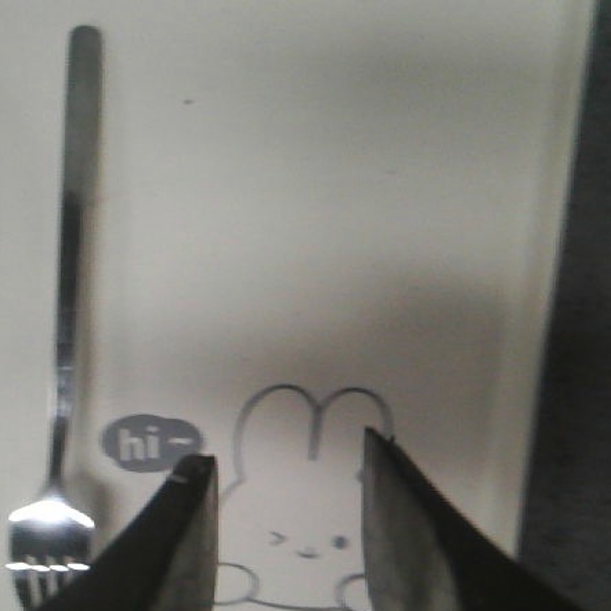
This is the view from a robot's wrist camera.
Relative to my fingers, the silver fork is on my left.
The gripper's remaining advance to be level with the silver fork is 70 millimetres.
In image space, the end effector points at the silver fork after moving down.
